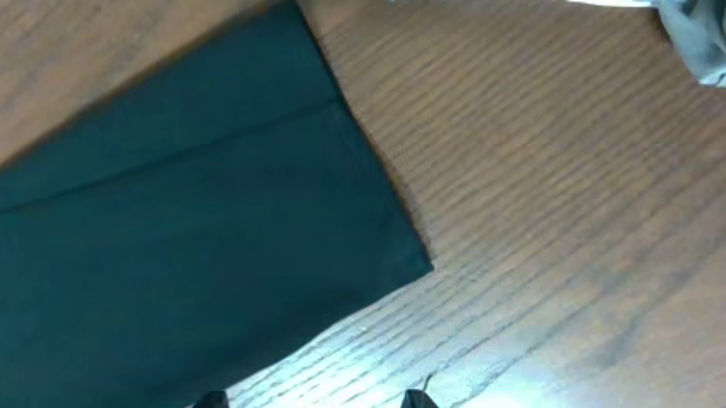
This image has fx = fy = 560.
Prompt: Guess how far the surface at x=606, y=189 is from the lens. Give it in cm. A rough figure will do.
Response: It's 23 centimeters away.

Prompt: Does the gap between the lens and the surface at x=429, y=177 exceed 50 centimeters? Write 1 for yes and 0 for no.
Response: 0

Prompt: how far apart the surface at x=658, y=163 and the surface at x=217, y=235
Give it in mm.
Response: Looks like 182 millimeters.

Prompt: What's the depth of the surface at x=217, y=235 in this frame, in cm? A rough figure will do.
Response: About 24 centimeters.

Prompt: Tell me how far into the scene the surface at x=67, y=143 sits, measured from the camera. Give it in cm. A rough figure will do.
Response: 24 centimeters from the camera.

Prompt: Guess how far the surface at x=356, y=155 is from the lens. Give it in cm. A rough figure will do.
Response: Somewhere near 23 centimeters.

